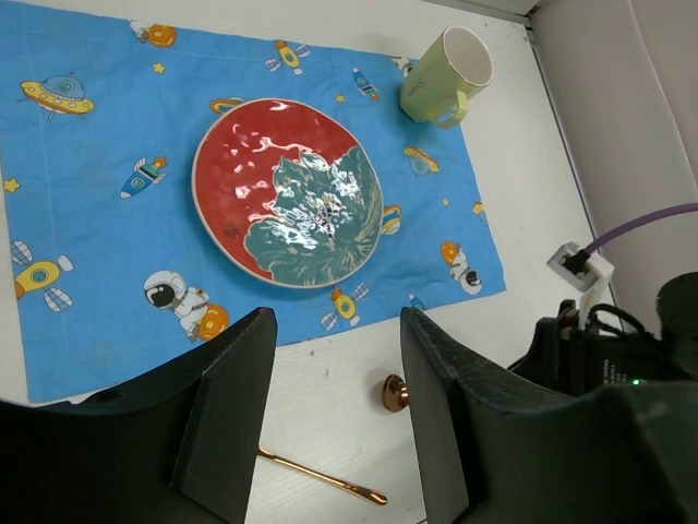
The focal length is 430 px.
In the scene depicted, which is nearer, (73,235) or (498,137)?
(73,235)

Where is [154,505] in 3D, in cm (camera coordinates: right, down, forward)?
(-3.1, 3.7, 6.6)

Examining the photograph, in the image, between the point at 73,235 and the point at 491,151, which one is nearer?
the point at 73,235

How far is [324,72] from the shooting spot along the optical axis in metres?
0.539

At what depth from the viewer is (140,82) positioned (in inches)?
16.76

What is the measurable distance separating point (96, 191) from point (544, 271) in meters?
0.605

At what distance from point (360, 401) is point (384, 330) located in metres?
0.085

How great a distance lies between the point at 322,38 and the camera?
21.73 inches

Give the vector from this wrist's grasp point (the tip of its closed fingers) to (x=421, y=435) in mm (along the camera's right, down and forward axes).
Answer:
(24, 27, -40)

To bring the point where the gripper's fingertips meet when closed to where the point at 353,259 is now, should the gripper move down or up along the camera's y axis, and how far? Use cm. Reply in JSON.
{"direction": "up", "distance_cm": 2.6}

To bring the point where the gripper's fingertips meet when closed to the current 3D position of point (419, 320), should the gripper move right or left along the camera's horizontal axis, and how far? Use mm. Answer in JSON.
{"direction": "right", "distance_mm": 26}

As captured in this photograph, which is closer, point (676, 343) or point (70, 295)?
point (676, 343)

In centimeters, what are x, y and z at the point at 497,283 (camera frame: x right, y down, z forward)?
(20.7, 2.1, 60.3)

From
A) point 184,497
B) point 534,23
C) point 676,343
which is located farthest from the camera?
point 534,23

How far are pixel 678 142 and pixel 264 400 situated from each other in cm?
80.7

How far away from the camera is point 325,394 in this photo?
0.446 meters

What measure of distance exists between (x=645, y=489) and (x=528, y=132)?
2.595ft

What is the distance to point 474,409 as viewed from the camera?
6.3 centimetres

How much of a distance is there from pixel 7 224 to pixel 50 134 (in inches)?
3.51

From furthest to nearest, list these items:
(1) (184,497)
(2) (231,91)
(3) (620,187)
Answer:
1. (3) (620,187)
2. (2) (231,91)
3. (1) (184,497)

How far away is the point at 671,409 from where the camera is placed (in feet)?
0.107

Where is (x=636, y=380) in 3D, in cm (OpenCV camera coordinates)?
(22.7, 8.9, 33.6)

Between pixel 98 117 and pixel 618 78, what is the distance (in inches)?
31.48

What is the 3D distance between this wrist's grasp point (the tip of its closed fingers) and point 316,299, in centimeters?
31.7

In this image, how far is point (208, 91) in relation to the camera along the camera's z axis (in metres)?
0.459

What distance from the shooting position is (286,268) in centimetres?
43.9

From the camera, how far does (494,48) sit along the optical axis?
2.417 feet
